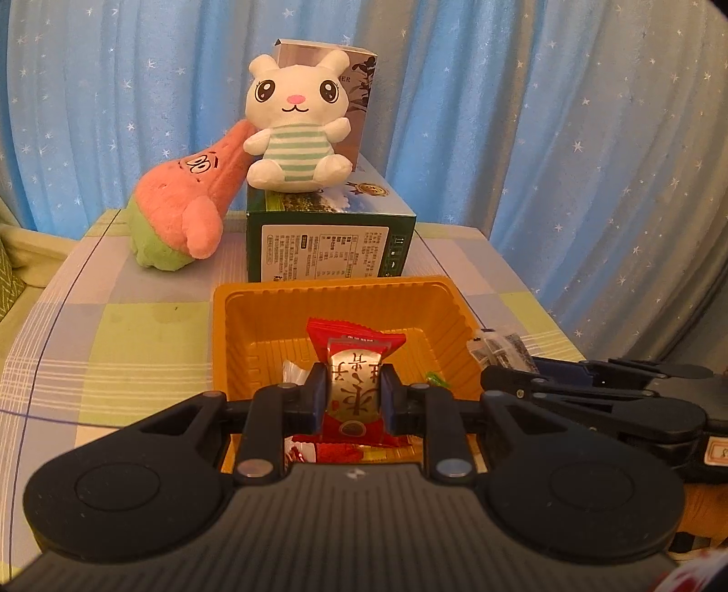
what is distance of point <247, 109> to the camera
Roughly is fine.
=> approx. 35 cm
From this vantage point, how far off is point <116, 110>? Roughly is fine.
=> approx. 57 cm
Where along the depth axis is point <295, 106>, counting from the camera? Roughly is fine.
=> approx. 33 cm
